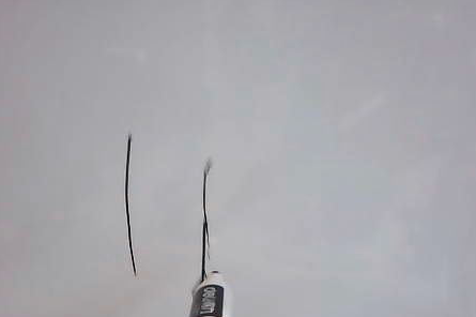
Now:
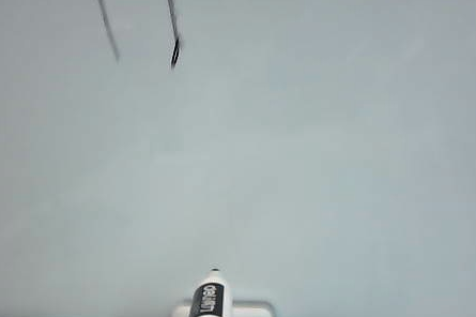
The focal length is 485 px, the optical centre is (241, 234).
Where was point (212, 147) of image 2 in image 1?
out of view
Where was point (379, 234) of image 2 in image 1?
out of view
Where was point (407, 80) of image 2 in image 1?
out of view
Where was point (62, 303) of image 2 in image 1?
out of view
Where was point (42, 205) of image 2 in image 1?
out of view
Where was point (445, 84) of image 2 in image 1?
out of view
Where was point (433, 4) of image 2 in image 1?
out of view
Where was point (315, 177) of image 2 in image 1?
out of view
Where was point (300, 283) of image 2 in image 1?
out of view
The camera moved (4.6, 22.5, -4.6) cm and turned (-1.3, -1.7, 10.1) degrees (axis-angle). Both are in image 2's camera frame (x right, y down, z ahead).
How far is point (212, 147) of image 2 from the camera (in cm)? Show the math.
Same point in image 1: out of view, so can't triangulate
Depth by eye ≈ 51.6 cm
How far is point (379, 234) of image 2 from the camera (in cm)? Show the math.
Same point in image 1: out of view, so can't triangulate
Depth by eye ≈ 50.9 cm
